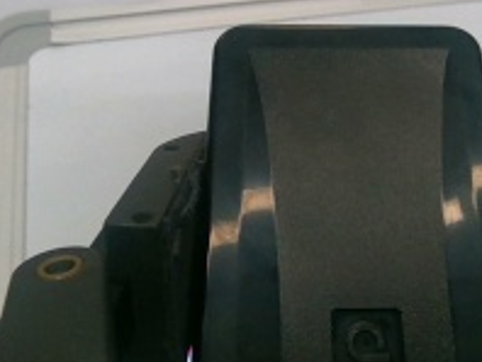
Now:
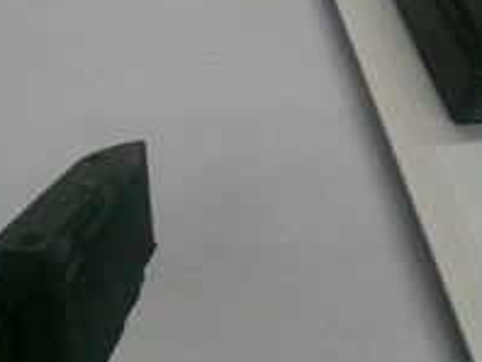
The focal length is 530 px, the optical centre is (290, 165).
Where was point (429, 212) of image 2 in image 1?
out of view
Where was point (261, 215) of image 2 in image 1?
out of view
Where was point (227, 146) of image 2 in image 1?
out of view
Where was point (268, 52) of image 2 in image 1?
out of view
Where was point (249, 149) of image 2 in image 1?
out of view
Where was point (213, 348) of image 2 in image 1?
out of view
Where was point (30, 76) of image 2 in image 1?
out of view
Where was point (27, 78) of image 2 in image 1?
out of view
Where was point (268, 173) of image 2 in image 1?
out of view
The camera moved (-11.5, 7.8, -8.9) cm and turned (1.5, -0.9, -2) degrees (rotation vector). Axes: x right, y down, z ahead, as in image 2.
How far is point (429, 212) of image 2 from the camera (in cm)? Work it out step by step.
In image 1: out of view, so can't triangulate
Estimated depth ~ 19.1 cm
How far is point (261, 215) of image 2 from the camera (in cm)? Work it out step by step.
In image 1: out of view, so can't triangulate
Estimated depth ~ 19.2 cm
